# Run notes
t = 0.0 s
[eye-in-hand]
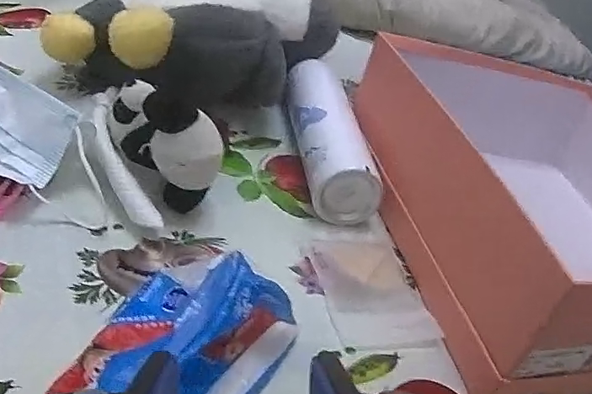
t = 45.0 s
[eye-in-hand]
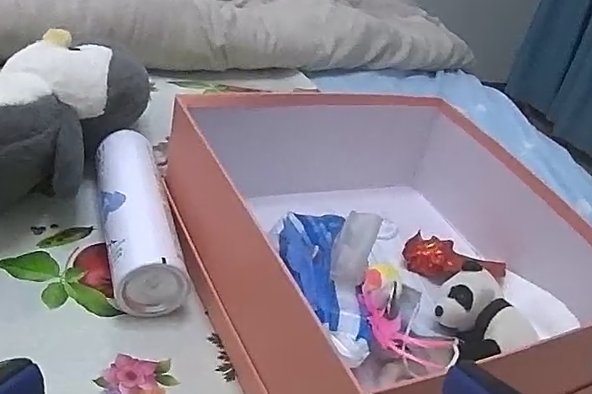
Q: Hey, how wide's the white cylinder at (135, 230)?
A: 59 millimetres
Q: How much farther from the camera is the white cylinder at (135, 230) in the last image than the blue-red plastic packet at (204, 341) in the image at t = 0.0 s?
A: 167 millimetres
